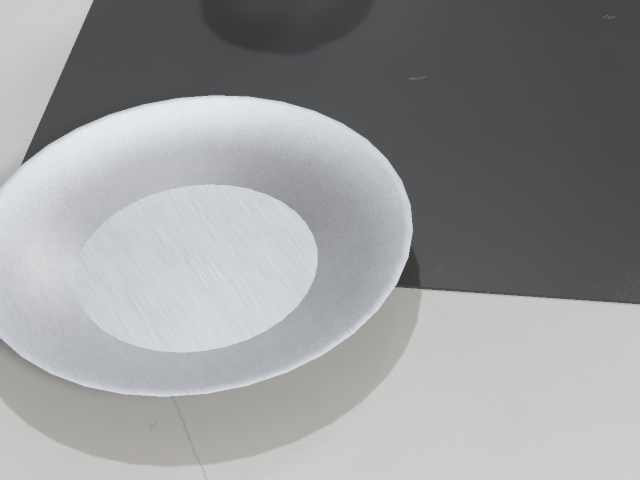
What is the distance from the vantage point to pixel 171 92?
736 mm

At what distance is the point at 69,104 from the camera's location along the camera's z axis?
0.73 metres

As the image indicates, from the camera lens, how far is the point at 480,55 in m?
0.74

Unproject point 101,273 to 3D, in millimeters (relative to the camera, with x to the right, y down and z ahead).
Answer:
(-73, 11, 660)

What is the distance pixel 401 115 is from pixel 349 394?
13.8 centimetres

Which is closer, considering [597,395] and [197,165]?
[597,395]

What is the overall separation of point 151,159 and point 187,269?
53 mm

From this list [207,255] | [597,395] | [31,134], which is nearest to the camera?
[597,395]

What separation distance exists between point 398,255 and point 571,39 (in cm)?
15.1

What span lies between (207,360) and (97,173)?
10.1 cm

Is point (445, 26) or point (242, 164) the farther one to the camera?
point (445, 26)

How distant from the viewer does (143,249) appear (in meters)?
0.67

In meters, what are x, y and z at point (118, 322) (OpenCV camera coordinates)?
(-0.066, 0.027, 0.642)

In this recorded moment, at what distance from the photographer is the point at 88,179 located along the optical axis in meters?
0.69

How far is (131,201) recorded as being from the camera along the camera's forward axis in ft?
2.25

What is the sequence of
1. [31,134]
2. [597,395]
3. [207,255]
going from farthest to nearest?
[31,134] > [207,255] > [597,395]

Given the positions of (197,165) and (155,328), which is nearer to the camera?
(155,328)

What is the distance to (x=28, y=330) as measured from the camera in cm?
62.6

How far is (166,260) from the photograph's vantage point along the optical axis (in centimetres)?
66.2

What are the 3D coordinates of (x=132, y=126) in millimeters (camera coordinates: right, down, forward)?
(-66, -40, 697)

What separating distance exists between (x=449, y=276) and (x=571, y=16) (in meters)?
0.15

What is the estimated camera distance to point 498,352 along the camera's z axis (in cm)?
62.6

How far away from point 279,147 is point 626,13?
155mm
